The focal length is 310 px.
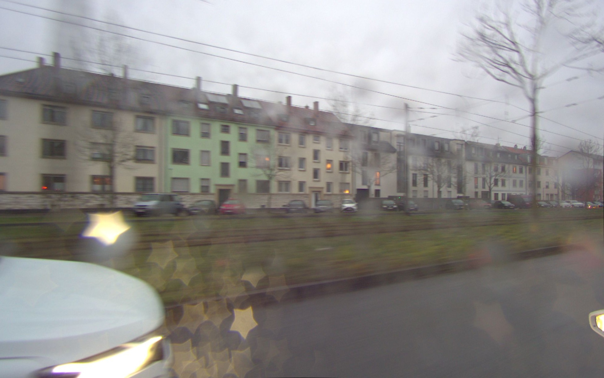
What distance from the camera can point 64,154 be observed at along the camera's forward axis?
29.7 m

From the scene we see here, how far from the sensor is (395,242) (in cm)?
791

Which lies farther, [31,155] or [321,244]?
[31,155]

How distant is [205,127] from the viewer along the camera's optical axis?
36.4 metres

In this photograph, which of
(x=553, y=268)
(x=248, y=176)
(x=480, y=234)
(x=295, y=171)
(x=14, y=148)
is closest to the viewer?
(x=553, y=268)

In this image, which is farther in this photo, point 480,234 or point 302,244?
point 480,234

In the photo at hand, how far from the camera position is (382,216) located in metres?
19.0

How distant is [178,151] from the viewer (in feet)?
130

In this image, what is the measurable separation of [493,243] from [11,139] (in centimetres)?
3723

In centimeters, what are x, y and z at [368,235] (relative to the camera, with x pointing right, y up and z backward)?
(199, -131, -964)

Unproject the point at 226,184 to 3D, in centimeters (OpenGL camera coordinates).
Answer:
(-937, 77, -3738)

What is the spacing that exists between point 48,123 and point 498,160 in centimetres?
7726

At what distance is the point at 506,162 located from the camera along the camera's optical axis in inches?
2749

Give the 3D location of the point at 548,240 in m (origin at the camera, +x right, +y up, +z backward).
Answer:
(7.04, -1.36, -8.92)

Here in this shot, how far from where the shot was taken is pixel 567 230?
36.5 feet

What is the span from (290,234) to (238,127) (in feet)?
102

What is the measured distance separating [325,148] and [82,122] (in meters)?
28.7

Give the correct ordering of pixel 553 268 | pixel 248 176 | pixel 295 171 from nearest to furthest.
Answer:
pixel 553 268 < pixel 248 176 < pixel 295 171

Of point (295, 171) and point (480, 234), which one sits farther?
point (295, 171)

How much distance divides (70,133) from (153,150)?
285 inches

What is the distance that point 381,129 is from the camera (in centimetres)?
5251

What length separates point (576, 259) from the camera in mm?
7340

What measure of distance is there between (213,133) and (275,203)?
11444 millimetres
